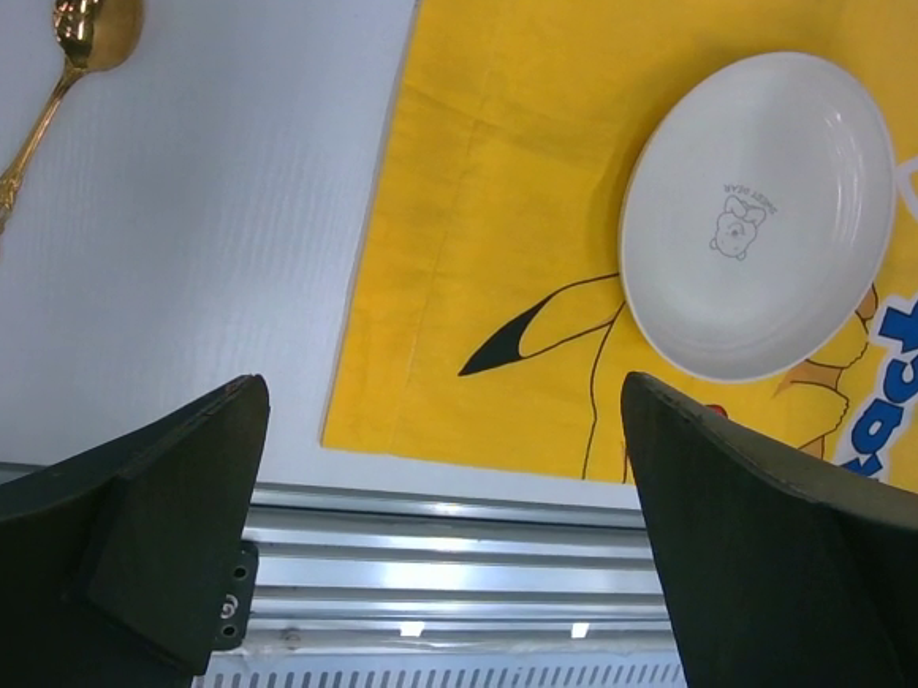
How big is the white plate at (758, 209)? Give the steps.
True size ≈ 19.7 cm
Edge pixels: (682, 367), (833, 65)
Apparent size = √((833 − 682)² + (367 − 65)²) = 338 px
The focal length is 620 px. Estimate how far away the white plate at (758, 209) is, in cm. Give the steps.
Depth = focal length × true size / apparent size = 620 × 19.7 / 338 = 36.1 cm
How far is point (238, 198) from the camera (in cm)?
31.2
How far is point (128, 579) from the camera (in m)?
0.09
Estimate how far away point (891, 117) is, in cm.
40.4
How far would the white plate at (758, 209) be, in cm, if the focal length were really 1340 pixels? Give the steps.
Depth = focal length × true size / apparent size = 1340 × 19.7 / 338 = 78.1 cm
